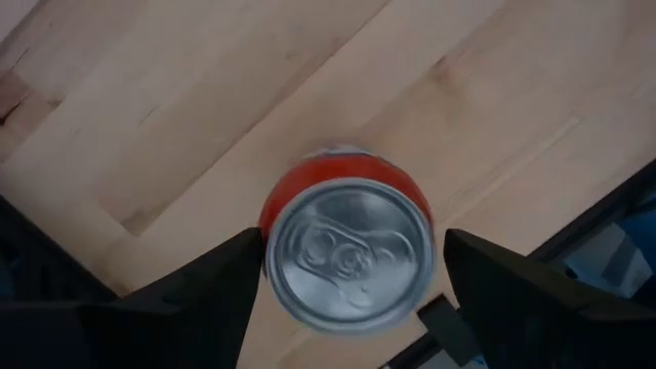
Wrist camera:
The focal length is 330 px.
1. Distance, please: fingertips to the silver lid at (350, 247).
Looks like 1.3 cm.
